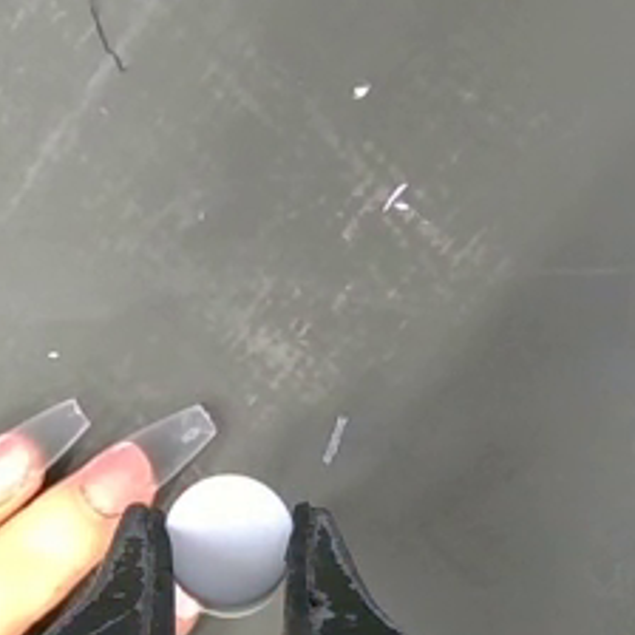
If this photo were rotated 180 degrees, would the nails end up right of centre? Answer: Yes
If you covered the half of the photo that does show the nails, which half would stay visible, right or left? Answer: Right
